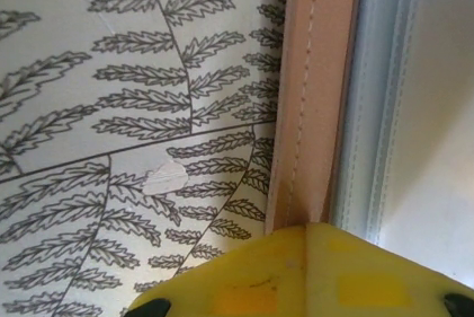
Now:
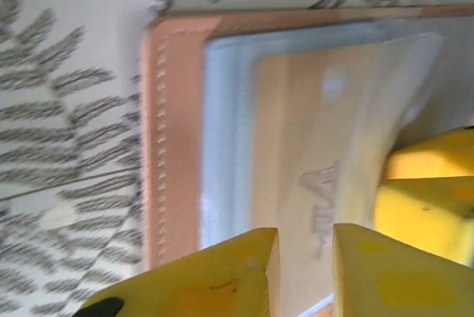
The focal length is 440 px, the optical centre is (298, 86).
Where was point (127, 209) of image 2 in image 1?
[241, 174]
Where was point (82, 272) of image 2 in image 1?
[189, 247]
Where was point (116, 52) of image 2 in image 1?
out of view
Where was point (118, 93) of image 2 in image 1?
[238, 26]
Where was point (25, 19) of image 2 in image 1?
out of view
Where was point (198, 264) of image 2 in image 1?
on the gripper
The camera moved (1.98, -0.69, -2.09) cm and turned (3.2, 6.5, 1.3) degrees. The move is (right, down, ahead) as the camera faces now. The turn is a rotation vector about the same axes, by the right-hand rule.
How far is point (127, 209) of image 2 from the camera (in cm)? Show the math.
In image 1: (241, 174)
Lens distortion: small
Corrected for the turn = (241, 174) rotated by (-3.2, -6.5, -1.3) degrees = (191, 204)
Disparity in x = 191 - 127 = 64 px
Pixels from centre = 191 - 298 = -107 px
Depth = (focal length · move right - pixels from centre · move ahead) / disparity = (440 · 1.98 - (-107) · (-2.09)) / 64 = (871.2 - 223.63) / 64 = 647.57 / 64 = 10.1 cm
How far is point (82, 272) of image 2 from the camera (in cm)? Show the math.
In image 1: (189, 247)
Lens distortion: small
Corrected for the turn = (189, 247) rotated by (-3.2, -6.5, -1.3) degrees = (135, 285)
Disparity in x = 135 - 82 = 53 px
Pixels from centre = 135 - 298 = -163 px
Depth = (focal length · move right - pixels from centre · move ahead) / disparity = (440 · 1.98 - (-163) · (-2.09)) / 53 = (871.2 - 340.67) / 53 = 530.53 / 53 = 10.0 cm
